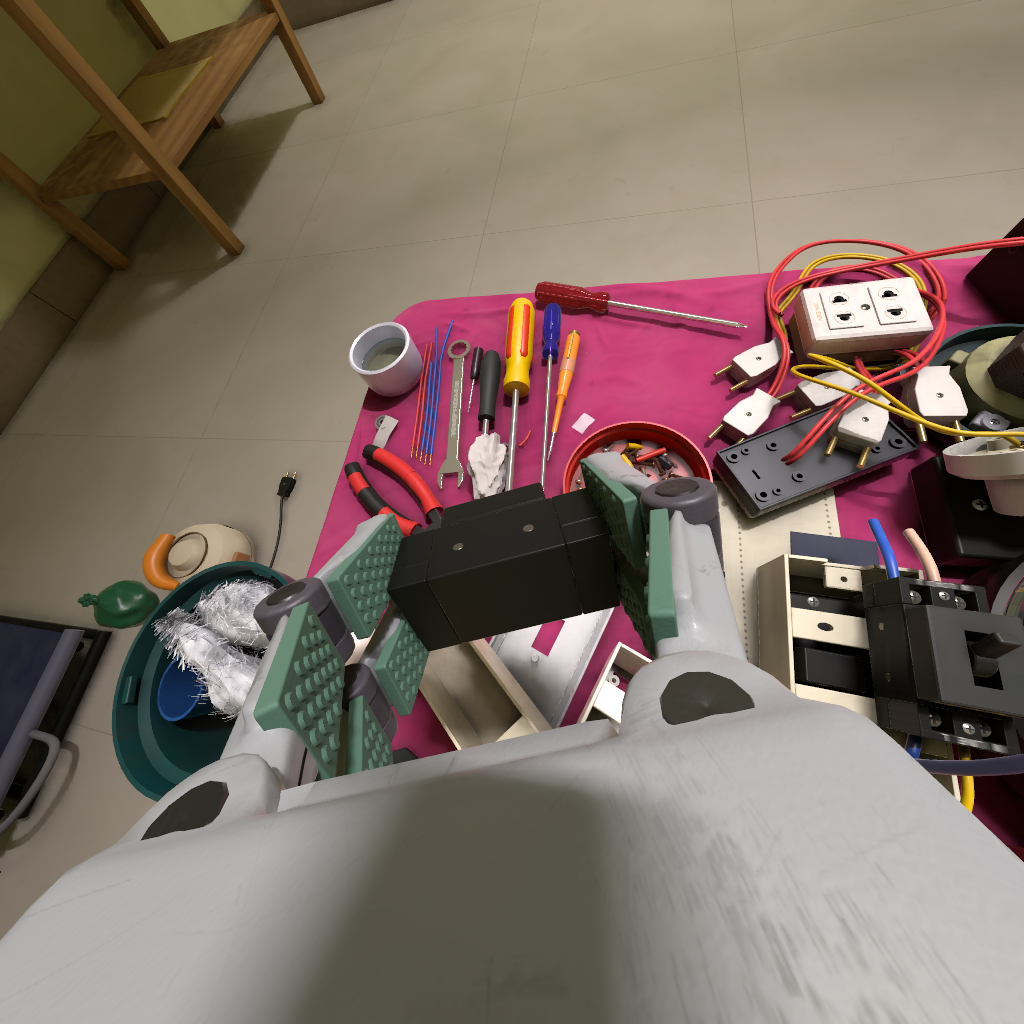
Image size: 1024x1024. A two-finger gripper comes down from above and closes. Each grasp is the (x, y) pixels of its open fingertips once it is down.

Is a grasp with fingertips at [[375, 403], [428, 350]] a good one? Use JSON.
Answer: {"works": true}

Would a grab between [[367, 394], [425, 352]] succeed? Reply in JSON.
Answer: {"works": true}

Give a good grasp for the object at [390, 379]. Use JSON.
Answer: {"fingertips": [[364, 399], [430, 346]]}

